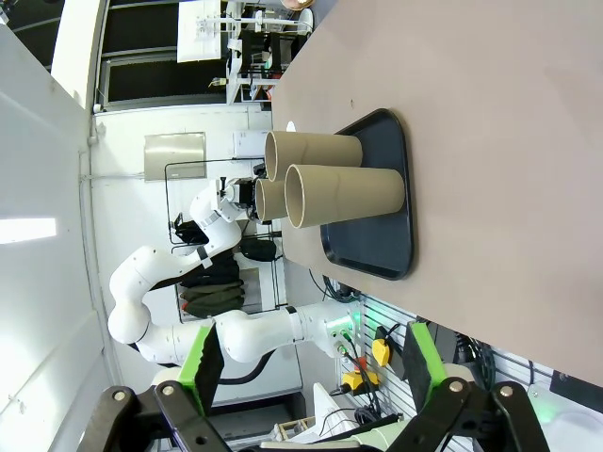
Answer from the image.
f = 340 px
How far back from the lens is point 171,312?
397 cm from the camera.

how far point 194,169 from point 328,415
The distance is about 357 cm.

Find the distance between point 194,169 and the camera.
It's about 400 cm away.

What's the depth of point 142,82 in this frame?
It's roughly 371 cm from the lens.

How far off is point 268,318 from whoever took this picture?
Around 98 cm.

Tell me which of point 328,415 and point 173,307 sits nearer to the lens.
Point 328,415 is closer to the camera.

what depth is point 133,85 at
About 367 cm from the camera.

